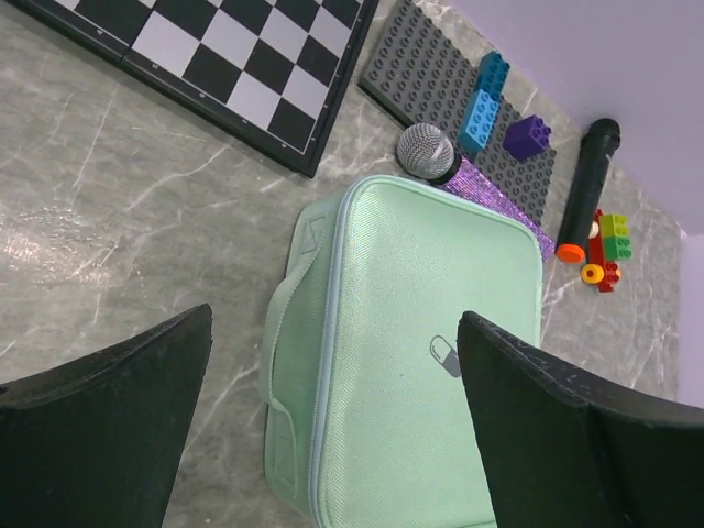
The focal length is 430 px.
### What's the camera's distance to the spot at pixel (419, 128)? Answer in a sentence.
The distance between the lens and the spot at pixel (419, 128) is 415 millimetres.

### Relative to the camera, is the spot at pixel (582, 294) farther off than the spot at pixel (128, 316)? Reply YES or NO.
YES

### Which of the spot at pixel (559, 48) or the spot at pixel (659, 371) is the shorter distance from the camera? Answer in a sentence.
From the camera's viewpoint, the closer of the spot at pixel (559, 48) and the spot at pixel (659, 371) is the spot at pixel (559, 48).

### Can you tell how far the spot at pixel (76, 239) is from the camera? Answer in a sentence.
The z-distance from the camera to the spot at pixel (76, 239) is 280 millimetres.

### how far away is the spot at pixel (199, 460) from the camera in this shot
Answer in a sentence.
The distance from the camera to the spot at pixel (199, 460) is 304 millimetres.

